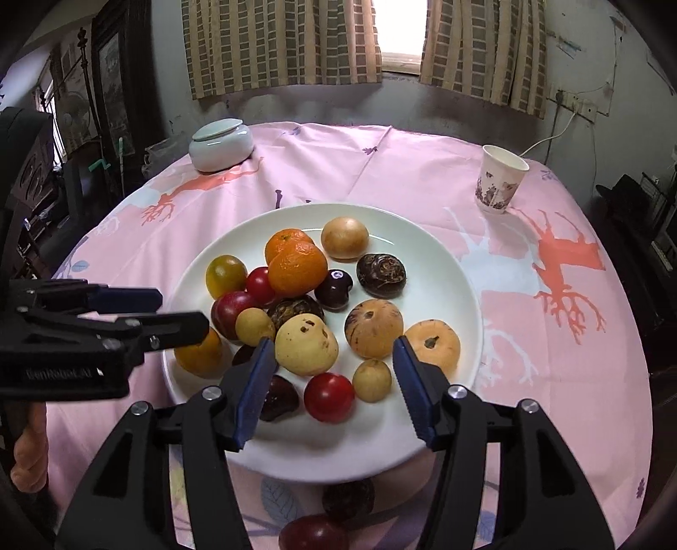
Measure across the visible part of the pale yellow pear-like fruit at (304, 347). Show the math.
Physical size ≈ 3.8 cm
Opposite edges: (290, 318), (318, 374)
Apparent size = √((318 - 290)² + (374 - 318)²) = 63 px
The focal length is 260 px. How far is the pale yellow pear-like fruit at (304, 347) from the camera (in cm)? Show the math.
Depth = focal length · physical size / apparent size = 260 · 3.8 / 63 = 15.7 cm
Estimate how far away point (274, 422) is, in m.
0.155
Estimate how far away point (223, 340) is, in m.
0.193
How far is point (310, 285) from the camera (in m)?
0.189
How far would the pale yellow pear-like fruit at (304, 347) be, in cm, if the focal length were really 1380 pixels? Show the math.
Depth = focal length · physical size / apparent size = 1380 · 3.8 / 63 = 83.2 cm
